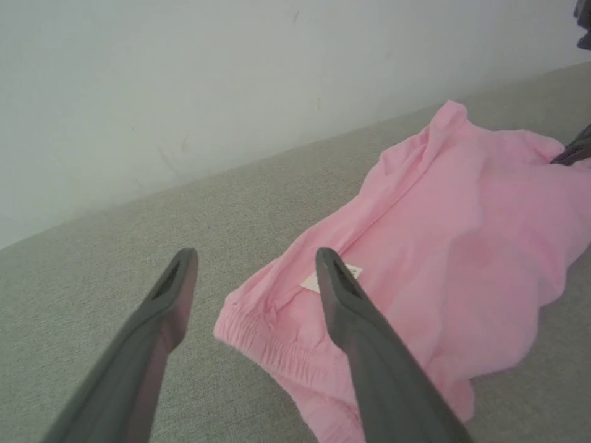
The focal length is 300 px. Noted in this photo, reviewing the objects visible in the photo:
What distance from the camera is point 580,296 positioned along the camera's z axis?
197 mm

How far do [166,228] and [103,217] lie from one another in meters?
0.106

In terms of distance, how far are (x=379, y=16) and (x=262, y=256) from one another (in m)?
0.414

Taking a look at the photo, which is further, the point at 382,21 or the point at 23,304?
the point at 382,21

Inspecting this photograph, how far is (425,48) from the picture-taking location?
513mm

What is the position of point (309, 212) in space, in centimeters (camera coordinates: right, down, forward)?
(1.2, -0.8, 28.3)

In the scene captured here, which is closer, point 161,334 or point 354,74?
point 161,334

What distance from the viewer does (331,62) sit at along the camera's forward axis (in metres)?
0.471

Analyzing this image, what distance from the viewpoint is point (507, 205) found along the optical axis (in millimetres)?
233

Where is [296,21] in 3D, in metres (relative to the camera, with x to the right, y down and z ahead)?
(0.001, -0.270, 0.416)

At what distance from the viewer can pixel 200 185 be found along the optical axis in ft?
1.212

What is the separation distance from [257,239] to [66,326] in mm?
170

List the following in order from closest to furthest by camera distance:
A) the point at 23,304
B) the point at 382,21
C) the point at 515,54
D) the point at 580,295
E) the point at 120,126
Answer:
1. the point at 580,295
2. the point at 23,304
3. the point at 120,126
4. the point at 382,21
5. the point at 515,54

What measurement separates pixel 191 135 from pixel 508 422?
1.542 feet

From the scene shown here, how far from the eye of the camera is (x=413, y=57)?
516mm

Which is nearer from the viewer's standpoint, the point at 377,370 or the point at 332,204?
the point at 377,370

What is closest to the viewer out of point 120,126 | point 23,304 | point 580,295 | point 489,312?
point 489,312

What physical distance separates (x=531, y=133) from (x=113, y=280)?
41.1 cm

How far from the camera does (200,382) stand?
177mm

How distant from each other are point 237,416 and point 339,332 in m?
0.122

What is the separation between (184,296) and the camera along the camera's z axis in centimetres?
8.3

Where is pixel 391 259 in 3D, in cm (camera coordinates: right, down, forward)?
(6.5, 2.7, 21.4)

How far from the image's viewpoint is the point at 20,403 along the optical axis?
180 mm
